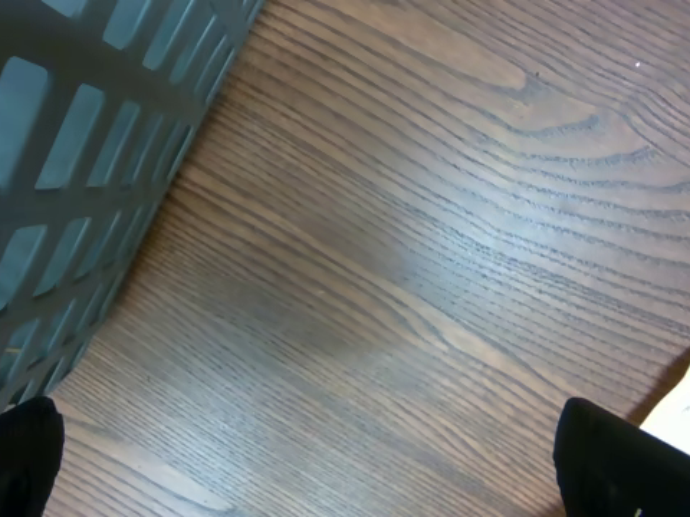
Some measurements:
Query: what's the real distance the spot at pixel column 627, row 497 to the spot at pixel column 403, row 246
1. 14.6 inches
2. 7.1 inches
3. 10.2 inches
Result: 2
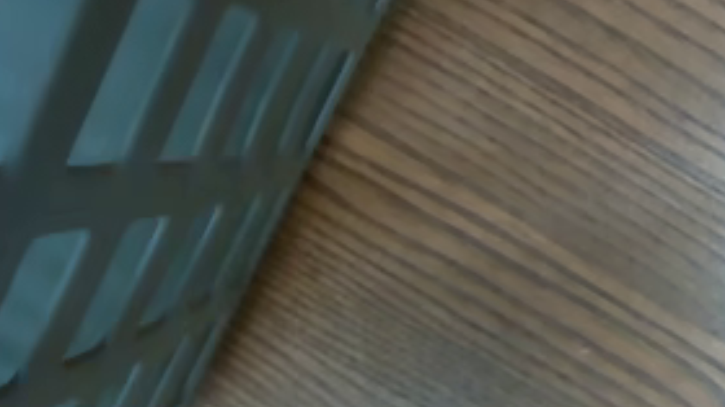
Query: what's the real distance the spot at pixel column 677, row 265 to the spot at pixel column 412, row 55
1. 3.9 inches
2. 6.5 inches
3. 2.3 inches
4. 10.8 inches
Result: 1
